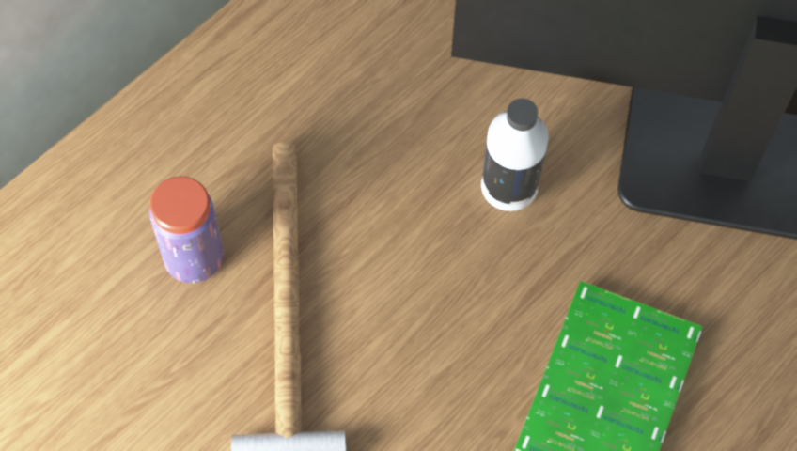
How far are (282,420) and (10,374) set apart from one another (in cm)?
28.2

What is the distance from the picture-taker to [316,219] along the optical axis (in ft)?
5.400

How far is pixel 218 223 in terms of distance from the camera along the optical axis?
1643mm

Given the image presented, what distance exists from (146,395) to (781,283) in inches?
26.03

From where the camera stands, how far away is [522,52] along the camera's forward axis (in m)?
1.563

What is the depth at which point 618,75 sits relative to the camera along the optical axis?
1.569 meters

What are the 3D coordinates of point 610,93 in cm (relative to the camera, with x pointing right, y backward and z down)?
(23.2, -171.5, -14.5)

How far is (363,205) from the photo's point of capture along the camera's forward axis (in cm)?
165.4

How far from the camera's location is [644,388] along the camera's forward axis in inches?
61.36

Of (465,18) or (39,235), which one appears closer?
(465,18)

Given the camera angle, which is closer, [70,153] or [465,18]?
[465,18]

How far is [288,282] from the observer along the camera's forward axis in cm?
158.8

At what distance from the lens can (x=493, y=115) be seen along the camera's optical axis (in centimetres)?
170.1

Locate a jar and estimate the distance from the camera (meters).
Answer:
[186,229], 1.497 meters

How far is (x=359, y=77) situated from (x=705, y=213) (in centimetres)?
40.2

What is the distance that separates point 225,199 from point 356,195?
0.139m

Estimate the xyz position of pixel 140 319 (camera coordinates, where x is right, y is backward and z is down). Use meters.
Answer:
(-0.263, -1.596, 0.096)

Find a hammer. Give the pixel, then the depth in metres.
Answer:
[287, 324], 1.569 metres
